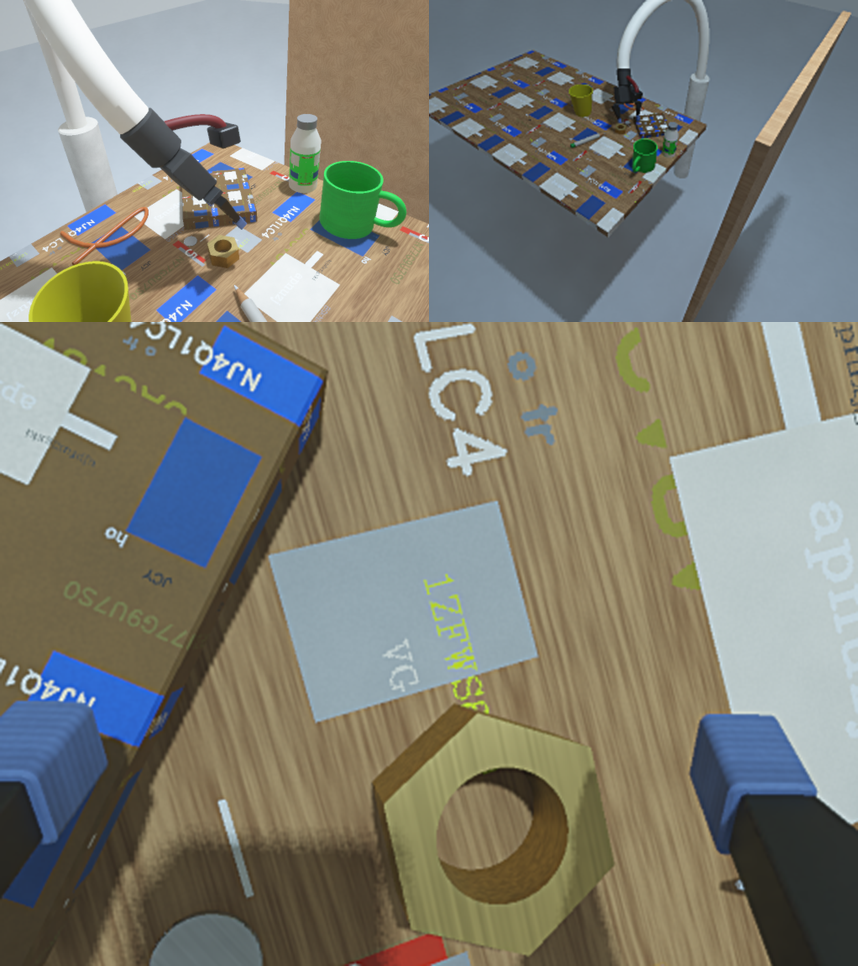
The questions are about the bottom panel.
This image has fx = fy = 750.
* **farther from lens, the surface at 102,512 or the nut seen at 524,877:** The nut seen at 524,877
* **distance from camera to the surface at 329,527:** 14.7 cm
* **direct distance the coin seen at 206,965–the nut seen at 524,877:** 6.0 cm
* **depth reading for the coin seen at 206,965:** 14.3 cm
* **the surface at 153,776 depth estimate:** 14.3 cm
